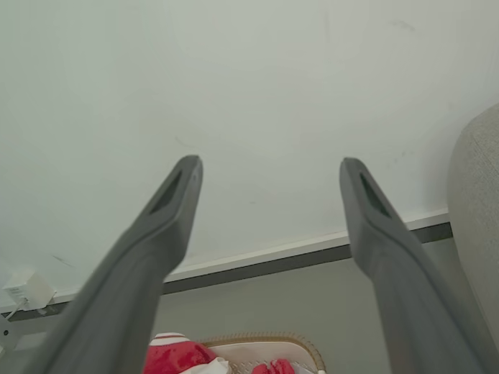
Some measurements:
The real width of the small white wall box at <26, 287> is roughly 11.2 cm.
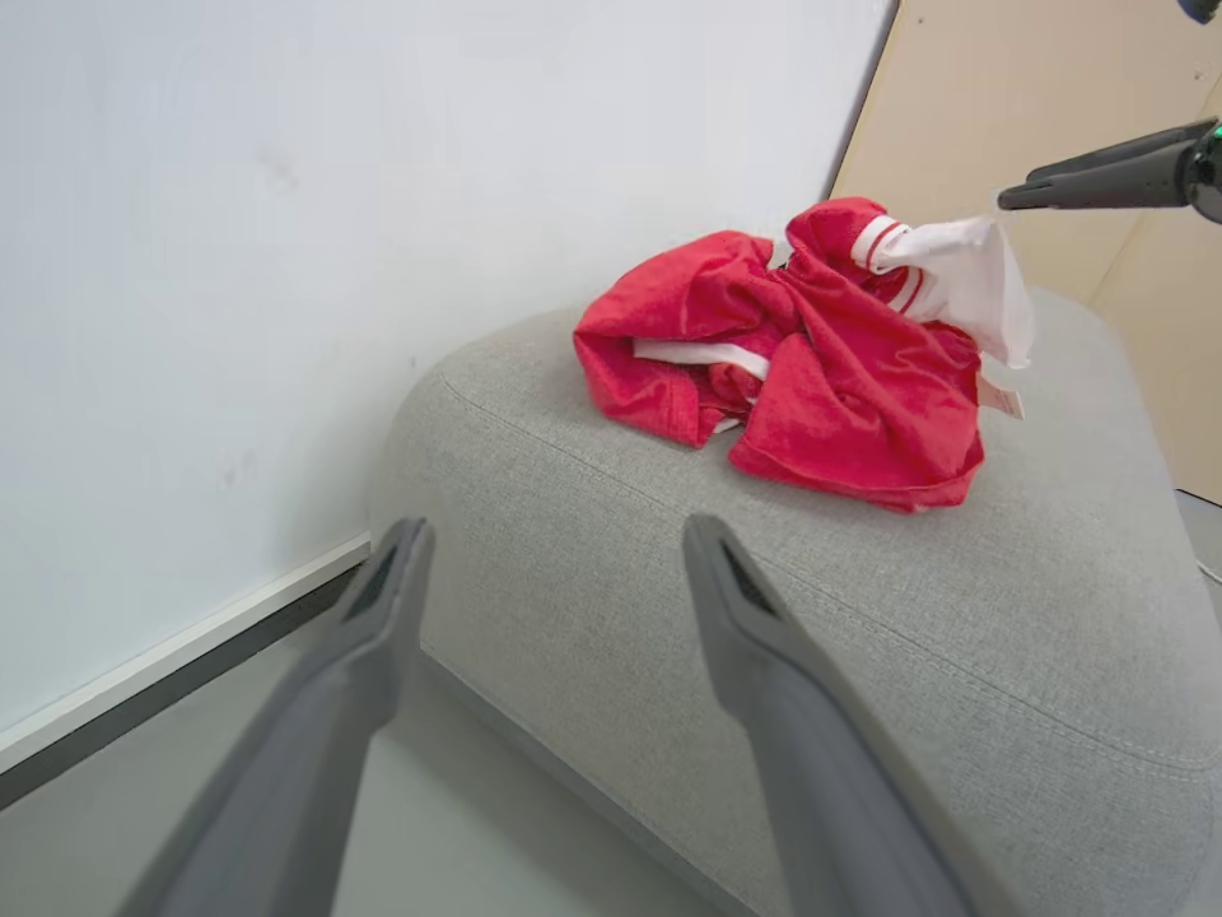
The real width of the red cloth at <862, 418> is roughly 22.7 cm.
